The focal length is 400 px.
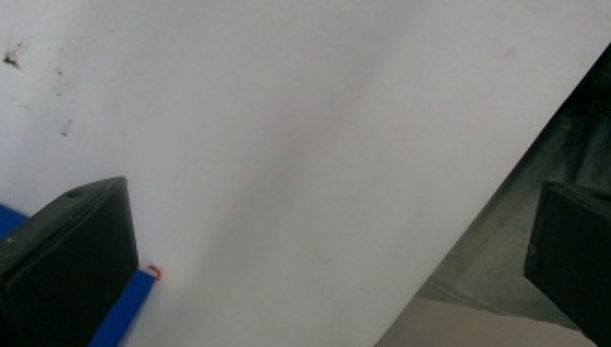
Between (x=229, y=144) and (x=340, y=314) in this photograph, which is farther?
(x=340, y=314)

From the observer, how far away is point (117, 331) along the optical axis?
193 millimetres

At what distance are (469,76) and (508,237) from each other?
8.29 inches

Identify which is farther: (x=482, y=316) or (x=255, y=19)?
(x=482, y=316)

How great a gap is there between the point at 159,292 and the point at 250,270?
0.192 feet

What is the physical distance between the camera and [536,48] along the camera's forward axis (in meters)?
0.20

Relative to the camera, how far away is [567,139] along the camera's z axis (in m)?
0.39

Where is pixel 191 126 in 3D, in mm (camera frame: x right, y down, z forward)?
(-60, -25, 209)

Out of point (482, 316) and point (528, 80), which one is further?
point (482, 316)

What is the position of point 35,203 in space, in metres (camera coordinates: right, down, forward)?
(-0.153, 0.017, 0.221)

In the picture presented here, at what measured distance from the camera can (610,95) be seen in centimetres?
37.3

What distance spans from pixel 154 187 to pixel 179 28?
86 mm

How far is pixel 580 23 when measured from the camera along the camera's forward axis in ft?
0.65

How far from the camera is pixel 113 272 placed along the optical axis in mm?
83

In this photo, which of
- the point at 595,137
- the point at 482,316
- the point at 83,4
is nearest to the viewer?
the point at 83,4

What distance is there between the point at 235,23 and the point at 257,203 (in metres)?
0.10

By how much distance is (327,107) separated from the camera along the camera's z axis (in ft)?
0.68

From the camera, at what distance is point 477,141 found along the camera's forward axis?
0.22 meters

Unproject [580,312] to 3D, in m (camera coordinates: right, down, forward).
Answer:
(0.054, 0.027, 0.080)

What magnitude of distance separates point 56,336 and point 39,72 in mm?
181

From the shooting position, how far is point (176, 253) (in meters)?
0.23

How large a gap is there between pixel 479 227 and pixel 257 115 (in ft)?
0.82

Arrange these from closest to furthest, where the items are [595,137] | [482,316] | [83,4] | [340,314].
[83,4], [340,314], [595,137], [482,316]
